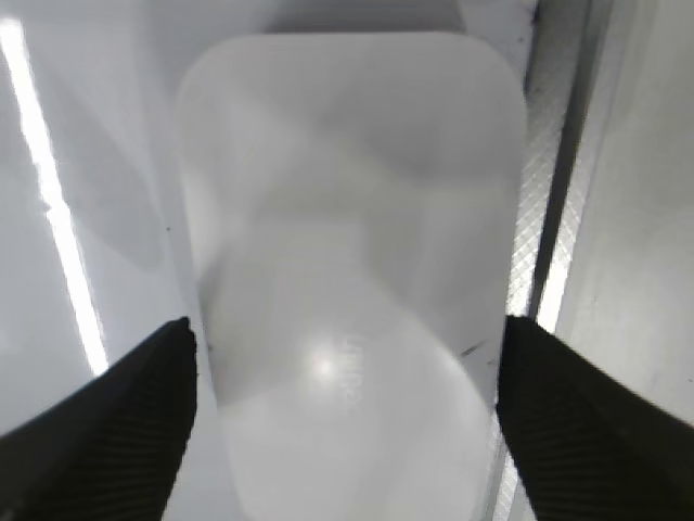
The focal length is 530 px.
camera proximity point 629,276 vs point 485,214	point 485,214
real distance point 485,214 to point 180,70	3 in
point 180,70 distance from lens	4 in
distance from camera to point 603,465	3 in
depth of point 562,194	5 in
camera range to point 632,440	3 in
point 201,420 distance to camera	6 in
